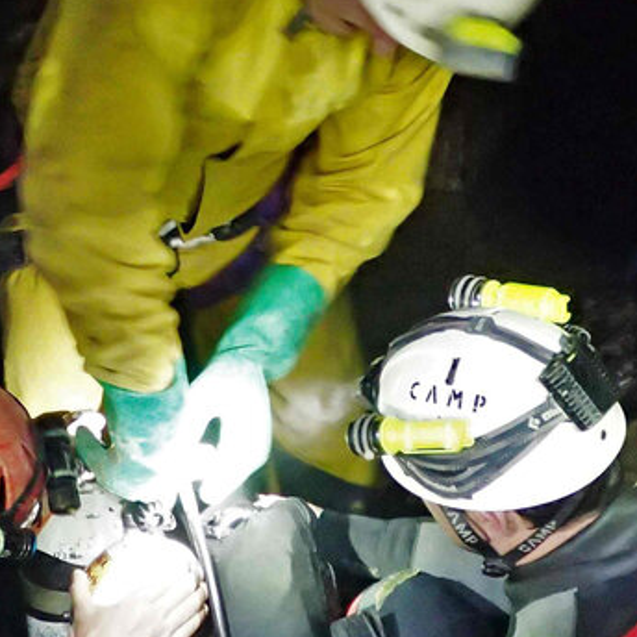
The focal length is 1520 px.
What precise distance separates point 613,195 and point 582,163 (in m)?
0.19

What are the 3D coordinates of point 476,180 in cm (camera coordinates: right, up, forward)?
(53, 46, 507)

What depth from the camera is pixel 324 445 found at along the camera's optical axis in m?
3.77

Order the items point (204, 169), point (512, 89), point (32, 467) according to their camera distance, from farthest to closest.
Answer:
point (512, 89) → point (204, 169) → point (32, 467)

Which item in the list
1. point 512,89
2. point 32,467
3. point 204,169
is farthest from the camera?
point 512,89

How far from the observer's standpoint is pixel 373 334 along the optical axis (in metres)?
4.98

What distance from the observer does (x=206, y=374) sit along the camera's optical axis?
10.0ft

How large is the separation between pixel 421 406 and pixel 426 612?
618 millimetres

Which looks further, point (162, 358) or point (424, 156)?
point (424, 156)

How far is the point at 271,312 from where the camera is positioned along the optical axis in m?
3.21

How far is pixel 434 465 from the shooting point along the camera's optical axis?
2687 millimetres

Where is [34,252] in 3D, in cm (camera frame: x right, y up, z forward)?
(-52, 12, 274)

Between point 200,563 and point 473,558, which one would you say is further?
point 473,558

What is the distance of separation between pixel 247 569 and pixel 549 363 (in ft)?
2.39

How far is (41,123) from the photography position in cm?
266

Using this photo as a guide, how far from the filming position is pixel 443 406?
266 cm

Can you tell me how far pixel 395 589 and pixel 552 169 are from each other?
96.0 inches

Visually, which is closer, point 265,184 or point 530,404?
point 530,404

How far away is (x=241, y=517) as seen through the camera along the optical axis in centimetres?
299

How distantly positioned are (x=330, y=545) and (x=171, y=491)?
636 millimetres

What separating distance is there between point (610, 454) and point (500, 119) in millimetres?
2507

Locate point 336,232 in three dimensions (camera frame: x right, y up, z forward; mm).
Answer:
(38, 187, 3298)

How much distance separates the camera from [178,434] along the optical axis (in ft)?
9.43
